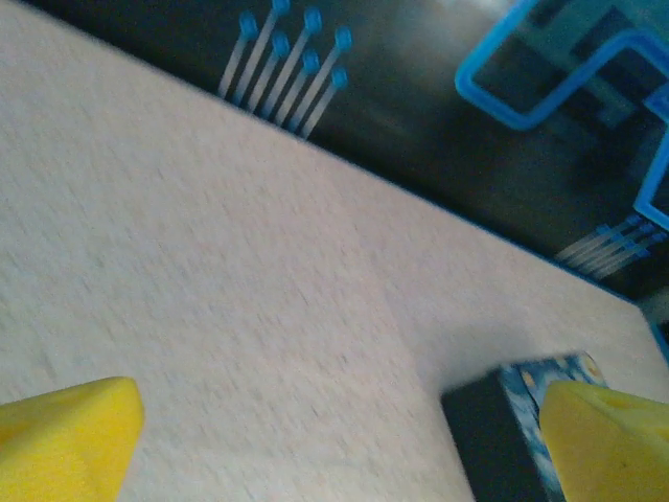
Prompt: Is the camera more than 14 in away from pixel (481, 173)? Reply YES or NO.
Response: YES

Prompt: Estimate how far from the lens the tin at pixel (502, 430) is. Report lengths in inches.
Response: about 13.2 in

Prompt: What distance separates pixel (477, 453) from the camera in inches?
Response: about 13.9 in

Prompt: How far into the scene is pixel (285, 341), counting from the camera in inches?
Response: about 13.5 in

